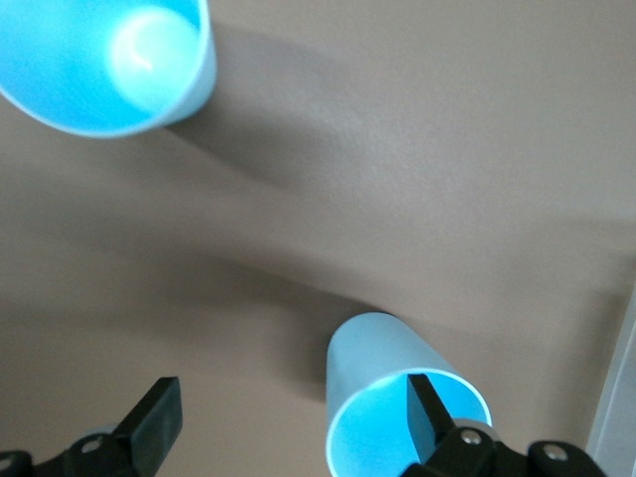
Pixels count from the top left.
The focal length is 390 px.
How far apart are the fingertips and the cup at (374,352), in m? No need to be exact. Digits only. -> 0.05
